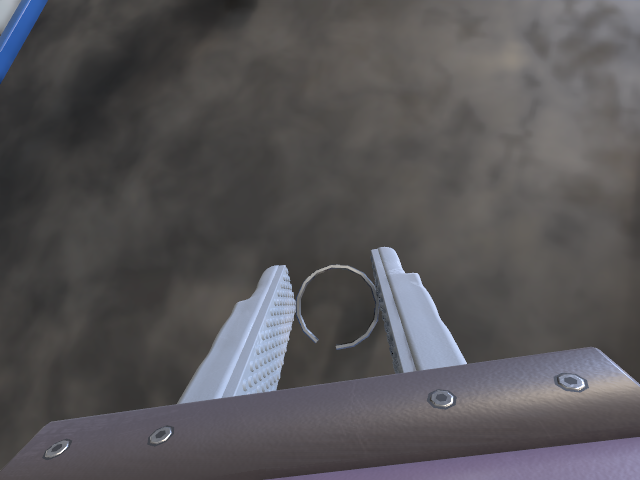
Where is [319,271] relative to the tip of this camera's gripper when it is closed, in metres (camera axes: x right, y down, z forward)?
(-0.006, -0.003, 0.006)

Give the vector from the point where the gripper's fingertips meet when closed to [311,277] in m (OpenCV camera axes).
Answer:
(-0.010, 0.000, 0.006)

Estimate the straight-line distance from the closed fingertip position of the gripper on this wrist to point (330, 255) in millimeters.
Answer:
29

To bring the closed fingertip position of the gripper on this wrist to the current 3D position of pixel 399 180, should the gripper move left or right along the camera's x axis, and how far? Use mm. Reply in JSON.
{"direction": "right", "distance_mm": 40}

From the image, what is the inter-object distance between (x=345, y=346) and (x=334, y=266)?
0.129 ft

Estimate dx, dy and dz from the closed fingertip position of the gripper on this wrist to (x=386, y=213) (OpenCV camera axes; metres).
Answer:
(0.032, -0.034, 0.029)

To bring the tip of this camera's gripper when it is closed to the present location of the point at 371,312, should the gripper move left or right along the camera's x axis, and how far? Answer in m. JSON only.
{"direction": "right", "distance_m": 0.021}

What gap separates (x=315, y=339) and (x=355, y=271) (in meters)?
0.04

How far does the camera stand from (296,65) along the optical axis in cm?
25.1

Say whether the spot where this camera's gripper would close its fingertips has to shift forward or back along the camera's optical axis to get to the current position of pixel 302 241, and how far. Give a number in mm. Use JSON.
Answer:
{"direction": "forward", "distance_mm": 32}

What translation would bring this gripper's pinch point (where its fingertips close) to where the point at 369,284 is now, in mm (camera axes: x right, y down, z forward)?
(18, 3, 1)

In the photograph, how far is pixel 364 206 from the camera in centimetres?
21.7

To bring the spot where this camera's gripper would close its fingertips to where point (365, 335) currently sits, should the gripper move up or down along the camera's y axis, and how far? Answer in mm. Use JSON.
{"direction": "down", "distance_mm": 26}

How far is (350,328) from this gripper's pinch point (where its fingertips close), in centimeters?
3.3

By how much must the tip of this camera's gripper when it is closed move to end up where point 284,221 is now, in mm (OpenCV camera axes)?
(-27, -30, 37)

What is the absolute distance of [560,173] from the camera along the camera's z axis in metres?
0.20

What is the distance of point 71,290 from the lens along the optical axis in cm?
23.0

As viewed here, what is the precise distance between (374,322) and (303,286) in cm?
3.9

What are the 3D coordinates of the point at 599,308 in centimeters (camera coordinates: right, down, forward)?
(13.7, 3.4, 18.5)

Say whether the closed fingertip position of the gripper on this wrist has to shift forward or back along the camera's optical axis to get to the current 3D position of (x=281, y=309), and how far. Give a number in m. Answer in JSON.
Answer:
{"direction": "back", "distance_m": 0.029}
